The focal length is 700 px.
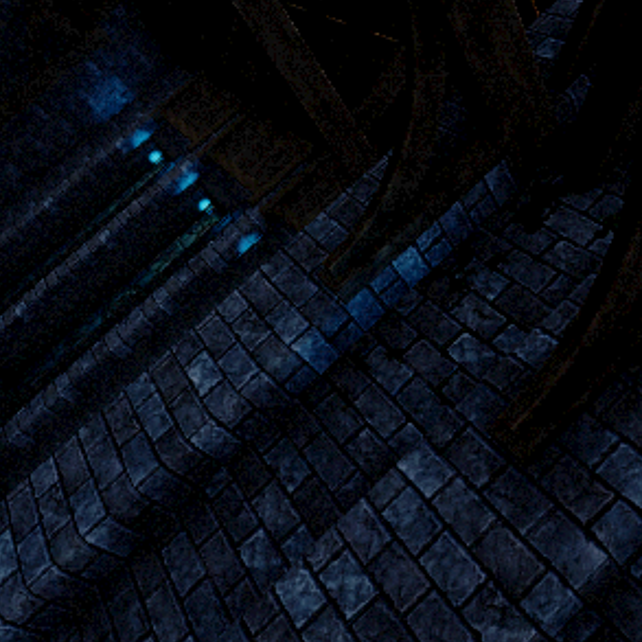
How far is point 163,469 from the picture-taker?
4012mm

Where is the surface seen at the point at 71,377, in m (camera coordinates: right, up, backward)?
(-3.65, -0.89, -11.39)

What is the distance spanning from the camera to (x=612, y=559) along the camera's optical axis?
8.05ft

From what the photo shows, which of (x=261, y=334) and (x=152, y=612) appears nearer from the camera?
(x=152, y=612)

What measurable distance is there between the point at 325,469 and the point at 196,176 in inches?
429

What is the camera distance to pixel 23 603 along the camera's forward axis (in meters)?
3.99

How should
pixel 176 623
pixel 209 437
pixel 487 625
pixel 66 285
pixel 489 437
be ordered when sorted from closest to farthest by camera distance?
pixel 487 625
pixel 489 437
pixel 176 623
pixel 209 437
pixel 66 285

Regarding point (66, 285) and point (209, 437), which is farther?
point (66, 285)

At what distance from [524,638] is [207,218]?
1156cm

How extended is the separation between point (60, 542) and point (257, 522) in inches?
43.8

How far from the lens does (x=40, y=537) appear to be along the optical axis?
4.18 metres

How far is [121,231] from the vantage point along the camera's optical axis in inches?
539

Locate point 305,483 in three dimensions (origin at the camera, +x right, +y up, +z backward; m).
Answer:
(-0.06, -0.86, -3.75)

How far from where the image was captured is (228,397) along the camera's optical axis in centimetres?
404

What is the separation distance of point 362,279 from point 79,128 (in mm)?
14893

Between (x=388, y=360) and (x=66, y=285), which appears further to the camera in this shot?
(x=66, y=285)

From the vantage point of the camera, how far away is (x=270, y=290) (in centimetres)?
442

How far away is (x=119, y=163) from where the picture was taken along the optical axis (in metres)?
16.1

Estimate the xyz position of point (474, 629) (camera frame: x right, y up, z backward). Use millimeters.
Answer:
(574, -1146, -2503)

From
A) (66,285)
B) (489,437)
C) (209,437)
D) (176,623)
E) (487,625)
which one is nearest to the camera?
(487,625)

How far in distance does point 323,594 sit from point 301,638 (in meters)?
0.19

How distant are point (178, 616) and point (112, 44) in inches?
610

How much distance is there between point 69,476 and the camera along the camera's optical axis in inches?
172
